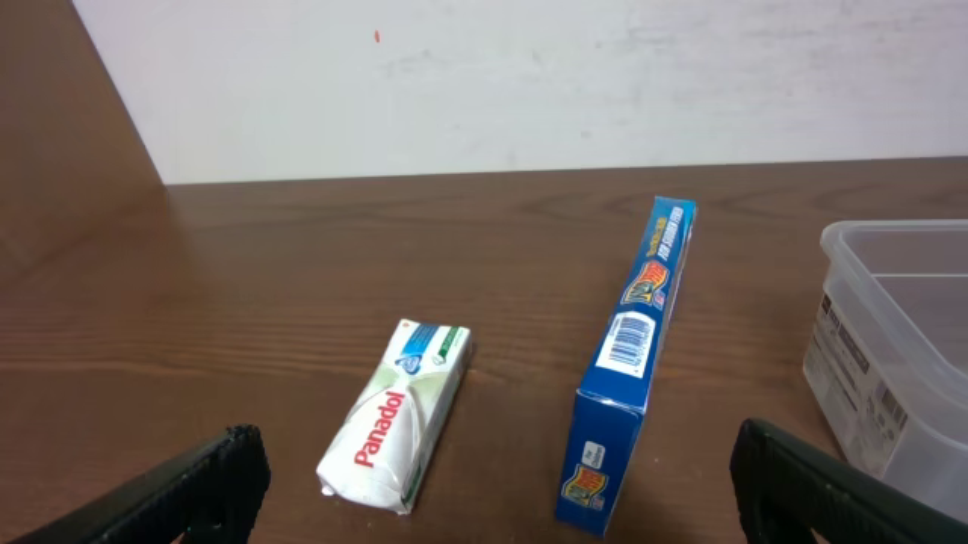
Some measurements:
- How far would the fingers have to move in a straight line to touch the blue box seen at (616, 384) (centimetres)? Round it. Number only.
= 10
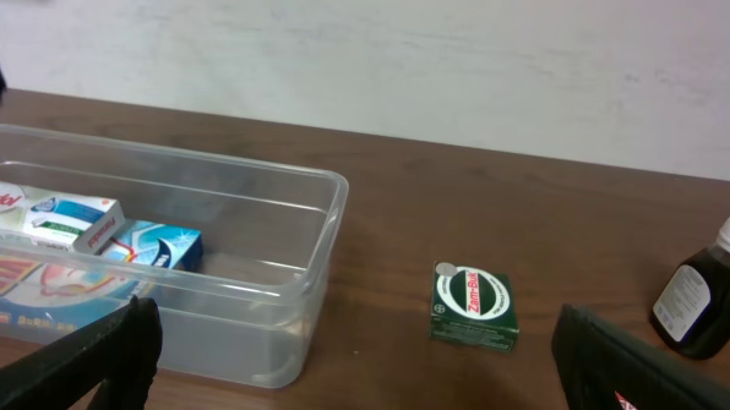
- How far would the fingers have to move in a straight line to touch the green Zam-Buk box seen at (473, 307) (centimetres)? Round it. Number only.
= 22
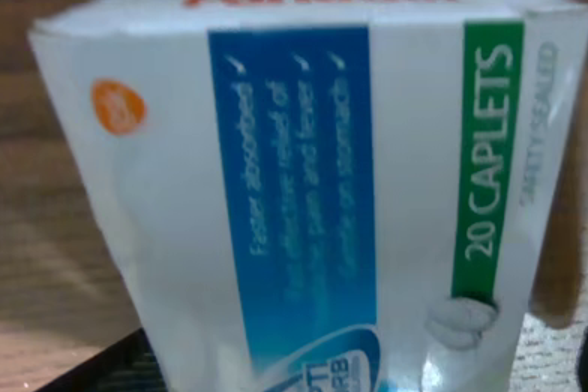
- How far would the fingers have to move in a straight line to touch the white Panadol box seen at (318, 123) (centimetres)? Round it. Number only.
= 6
